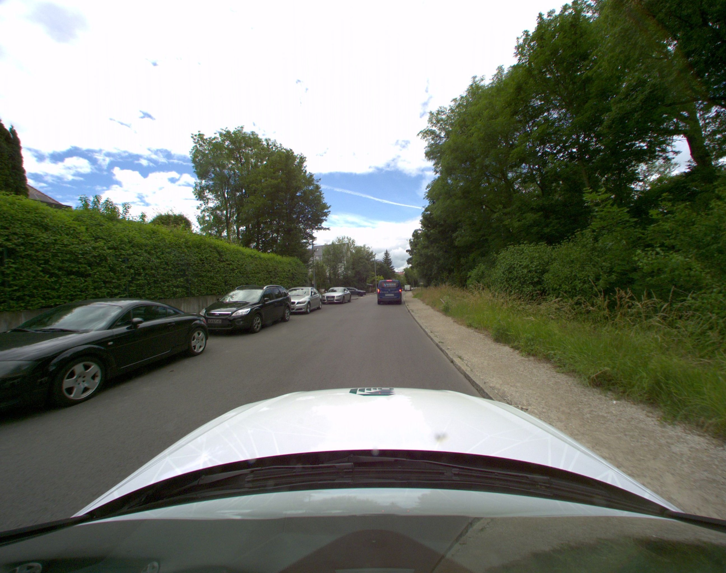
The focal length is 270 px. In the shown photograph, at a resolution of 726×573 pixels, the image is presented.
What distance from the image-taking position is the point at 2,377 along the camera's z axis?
3006 millimetres

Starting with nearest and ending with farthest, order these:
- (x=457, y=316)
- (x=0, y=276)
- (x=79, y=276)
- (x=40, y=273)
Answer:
1. (x=0, y=276)
2. (x=40, y=273)
3. (x=79, y=276)
4. (x=457, y=316)

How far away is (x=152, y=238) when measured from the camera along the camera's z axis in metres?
9.40

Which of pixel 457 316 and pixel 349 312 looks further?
pixel 349 312

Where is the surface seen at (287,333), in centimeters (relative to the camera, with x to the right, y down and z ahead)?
(-257, 152, 867)

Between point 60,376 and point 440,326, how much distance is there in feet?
27.8

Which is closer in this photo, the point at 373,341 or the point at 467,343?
the point at 467,343

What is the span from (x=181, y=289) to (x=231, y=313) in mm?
3447

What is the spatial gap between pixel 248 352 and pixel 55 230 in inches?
217

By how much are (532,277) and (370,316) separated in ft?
22.9

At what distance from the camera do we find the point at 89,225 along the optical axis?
7.54 m

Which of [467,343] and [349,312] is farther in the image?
[349,312]

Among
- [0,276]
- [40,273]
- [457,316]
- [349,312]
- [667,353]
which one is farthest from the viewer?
[349,312]

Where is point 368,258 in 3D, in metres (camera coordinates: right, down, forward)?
(0.11, -5.71, 59.35)

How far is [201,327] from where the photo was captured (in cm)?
625

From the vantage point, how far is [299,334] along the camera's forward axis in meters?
8.44

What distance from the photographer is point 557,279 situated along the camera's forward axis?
7151 millimetres

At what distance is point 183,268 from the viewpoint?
1018 centimetres

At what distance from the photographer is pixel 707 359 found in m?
3.42

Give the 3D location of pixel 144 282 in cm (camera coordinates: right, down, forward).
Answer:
(-697, -7, 848)

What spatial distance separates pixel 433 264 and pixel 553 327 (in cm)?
3115

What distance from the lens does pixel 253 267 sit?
15.6 m

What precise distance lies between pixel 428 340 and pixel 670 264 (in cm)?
472
